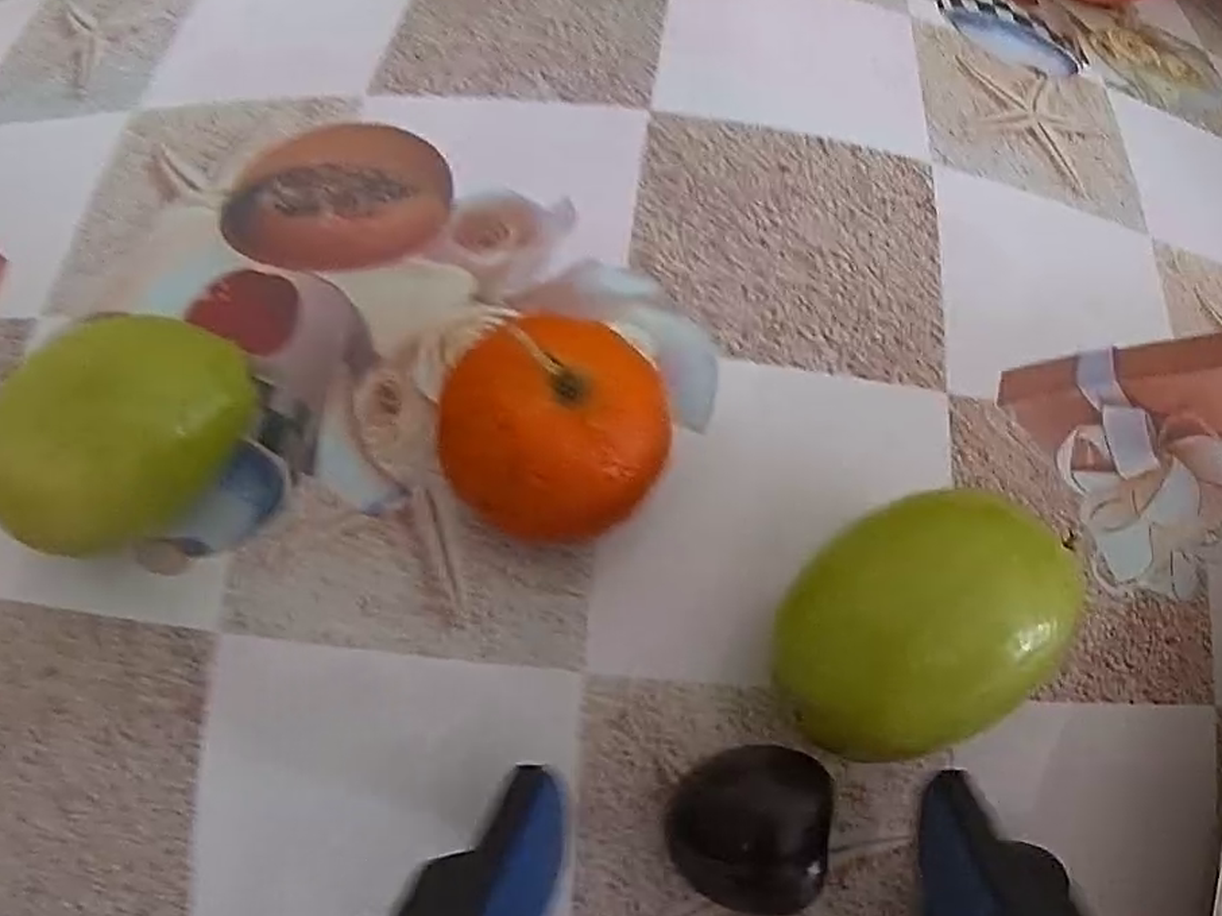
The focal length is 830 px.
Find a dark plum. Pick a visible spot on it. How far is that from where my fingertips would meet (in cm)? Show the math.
Where the fingertips would meet: pixel (729, 779), depth ≈ 13.1 cm
Dark plum: pixel (753, 827), depth ≈ 11.6 cm
Ahead = object depth - fingertip depth = 11.6 - 13.1 = -1.5 cm
Right of the fingertips ≈ 0.3 cm
Down from the fingertips ≈ 0.3 cm
Total distance = sqrt(ahead^2 + right^2 + down^2) = sqrt((-1.5)^2 + 0.3^2 + 0.3^2) = 1.6 cm
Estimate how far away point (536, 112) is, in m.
0.161
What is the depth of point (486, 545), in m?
0.138
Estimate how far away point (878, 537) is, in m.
0.119
